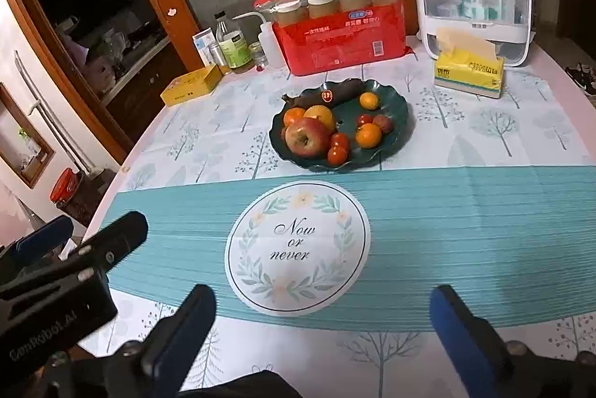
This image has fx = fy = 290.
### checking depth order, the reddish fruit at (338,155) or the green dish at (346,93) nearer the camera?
The reddish fruit.

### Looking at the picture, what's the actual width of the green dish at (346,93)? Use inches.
9.3in.

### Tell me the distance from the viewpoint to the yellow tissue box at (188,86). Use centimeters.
71.2cm.

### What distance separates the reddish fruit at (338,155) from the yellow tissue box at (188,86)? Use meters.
0.571m.

